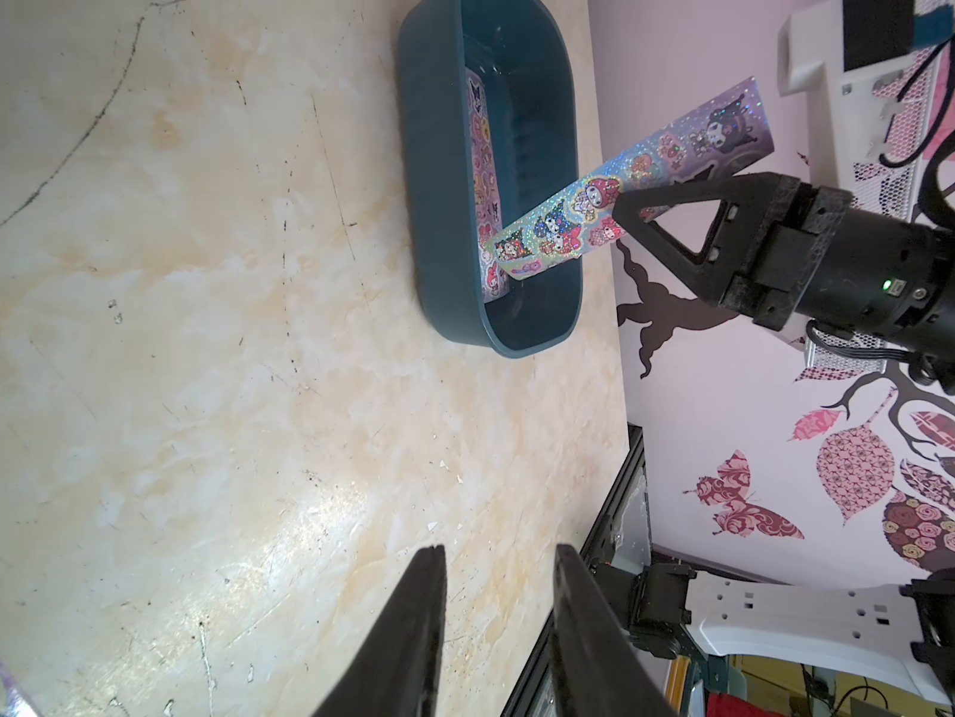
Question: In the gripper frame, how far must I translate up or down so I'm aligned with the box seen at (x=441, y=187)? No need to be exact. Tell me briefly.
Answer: Roughly 57 mm up.

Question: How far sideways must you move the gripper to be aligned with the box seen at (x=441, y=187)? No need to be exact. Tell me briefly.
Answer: Just about 31 mm left.

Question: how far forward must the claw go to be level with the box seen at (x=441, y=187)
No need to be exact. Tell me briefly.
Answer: Something like 202 mm.

